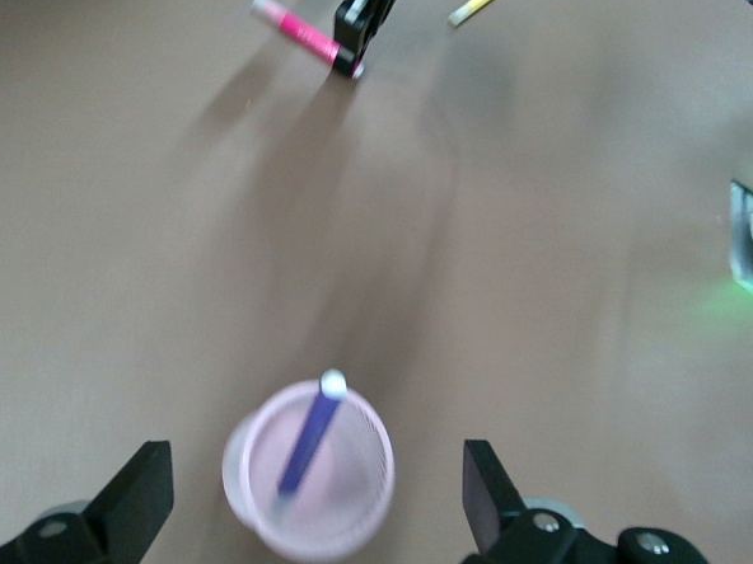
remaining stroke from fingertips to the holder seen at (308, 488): 0.16 m
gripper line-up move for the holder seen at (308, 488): Left by 0.02 m; down by 0.10 m
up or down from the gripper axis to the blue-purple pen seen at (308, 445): Down
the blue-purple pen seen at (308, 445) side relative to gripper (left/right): Left
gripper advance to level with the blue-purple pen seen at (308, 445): 0.11 m
